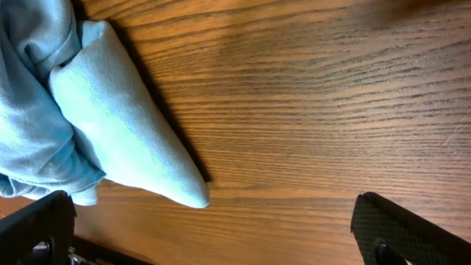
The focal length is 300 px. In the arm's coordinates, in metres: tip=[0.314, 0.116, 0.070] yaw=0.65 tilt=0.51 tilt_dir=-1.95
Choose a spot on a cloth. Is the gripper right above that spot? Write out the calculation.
Cloth: pixel (36, 99)
Spot straight below the gripper: (282, 77)
Gap right in the picture ≈ -0.135 m
Gap up in the picture ≈ -0.028 m
Picture right, in the arm's axes = (cos(yaw), sin(yaw)) = (cos(0.65), sin(0.65)) = (0.796, 0.605)
Picture up, in the arm's axes = (-sin(yaw), cos(yaw)) = (-0.605, 0.796)
Move = gap right × picture right + gap up × picture up = -0.135 × (0.796, 0.605) + (-0.028) × (-0.605, 0.796) = (-0.091, -0.104) m
New position = tip + move = (0.314, 0.116) + (-0.091, -0.104) = (0.223, 0.012) m
Distance to move = √((-0.091)² + (-0.104)²) = 0.138 m
Lined up (within 0.02 m)? 0.138 ≥ 0.02, so no
